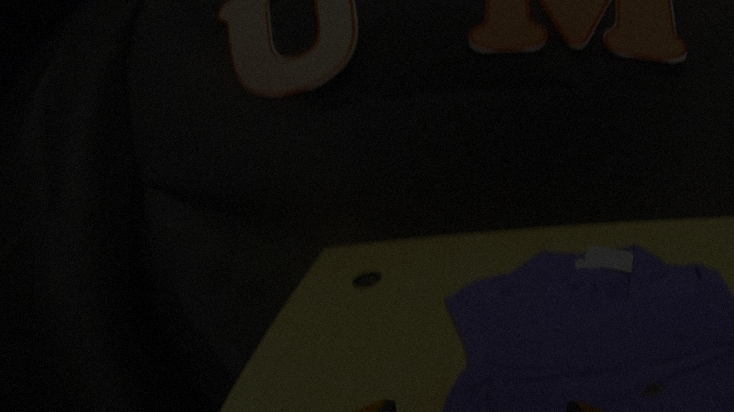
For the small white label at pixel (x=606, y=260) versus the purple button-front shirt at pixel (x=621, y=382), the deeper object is the small white label.
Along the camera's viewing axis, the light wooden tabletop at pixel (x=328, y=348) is 505 millimetres out.
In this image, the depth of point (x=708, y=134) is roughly 428 millimetres.
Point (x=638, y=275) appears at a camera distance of 442 millimetres.
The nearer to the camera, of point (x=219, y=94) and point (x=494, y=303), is point (x=494, y=303).
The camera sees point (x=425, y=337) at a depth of 472 millimetres.
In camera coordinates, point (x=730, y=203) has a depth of 471 millimetres.
